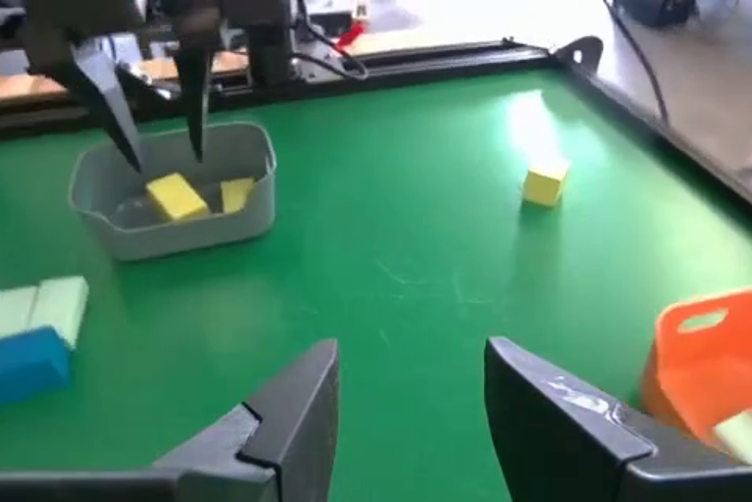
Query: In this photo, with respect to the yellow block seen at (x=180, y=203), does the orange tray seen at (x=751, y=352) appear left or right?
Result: right
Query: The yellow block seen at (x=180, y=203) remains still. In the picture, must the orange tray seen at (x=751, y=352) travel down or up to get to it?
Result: up
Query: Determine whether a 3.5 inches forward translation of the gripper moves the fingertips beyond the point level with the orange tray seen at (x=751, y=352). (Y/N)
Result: N
